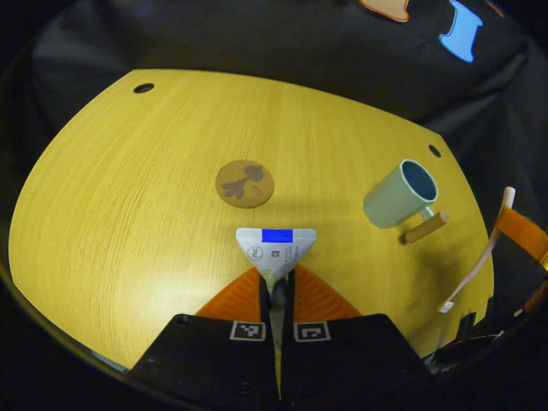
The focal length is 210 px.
- Tell me if the coaster is wider than 4 centimetres. Answer yes or no.
= Yes
- Where along the depth axis is the white toothpaste tube, counting from the camera, in centimetres? Leave out the unit.
= 12.4
- Could you work out the distance between the white toothpaste tube seen at (273, 247) and the coaster seen at (245, 186), in centimetres? Leave out the unit.
= 15.6
